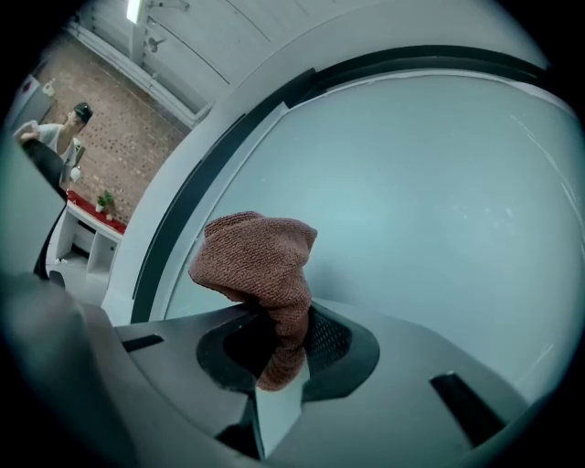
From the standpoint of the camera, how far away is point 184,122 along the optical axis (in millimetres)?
1398

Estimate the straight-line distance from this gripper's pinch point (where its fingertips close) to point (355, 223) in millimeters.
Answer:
99

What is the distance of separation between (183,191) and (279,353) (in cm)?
47.2

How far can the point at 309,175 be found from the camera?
0.215 metres

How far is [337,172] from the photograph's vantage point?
0.600ft

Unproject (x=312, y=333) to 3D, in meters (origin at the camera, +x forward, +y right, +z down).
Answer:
(0.082, 0.013, 0.069)

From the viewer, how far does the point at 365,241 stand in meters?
0.122

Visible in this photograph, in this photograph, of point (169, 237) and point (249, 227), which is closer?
point (249, 227)

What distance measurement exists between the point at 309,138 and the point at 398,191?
0.244m

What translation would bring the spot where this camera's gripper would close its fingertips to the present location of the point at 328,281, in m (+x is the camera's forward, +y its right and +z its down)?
(0.019, 0.040, -0.006)

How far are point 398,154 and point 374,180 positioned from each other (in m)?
0.054

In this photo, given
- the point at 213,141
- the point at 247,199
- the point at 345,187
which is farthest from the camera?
the point at 213,141

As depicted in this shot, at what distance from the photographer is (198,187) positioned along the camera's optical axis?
378 millimetres

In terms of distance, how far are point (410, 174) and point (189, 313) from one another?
0.458m

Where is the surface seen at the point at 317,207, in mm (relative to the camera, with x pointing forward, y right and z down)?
(174, 31, -31)

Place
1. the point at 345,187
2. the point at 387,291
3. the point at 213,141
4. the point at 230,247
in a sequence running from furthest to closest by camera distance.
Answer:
1. the point at 213,141
2. the point at 345,187
3. the point at 387,291
4. the point at 230,247

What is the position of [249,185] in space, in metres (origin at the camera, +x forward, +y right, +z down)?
(0.335, -0.114, -0.122)

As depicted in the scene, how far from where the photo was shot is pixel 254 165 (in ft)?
1.251

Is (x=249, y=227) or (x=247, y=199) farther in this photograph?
(x=247, y=199)

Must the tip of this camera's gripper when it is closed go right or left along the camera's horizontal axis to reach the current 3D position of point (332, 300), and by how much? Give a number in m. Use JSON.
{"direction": "right", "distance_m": 0.042}

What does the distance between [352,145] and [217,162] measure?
424 millimetres

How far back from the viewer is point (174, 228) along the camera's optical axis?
0.344 m

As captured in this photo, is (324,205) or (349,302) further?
(324,205)

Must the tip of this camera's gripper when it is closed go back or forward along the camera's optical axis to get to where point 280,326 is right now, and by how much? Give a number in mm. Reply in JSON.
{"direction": "back", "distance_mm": 32}

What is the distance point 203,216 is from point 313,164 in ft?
1.254

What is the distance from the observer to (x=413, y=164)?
0.121 m

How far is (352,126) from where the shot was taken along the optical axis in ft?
0.706
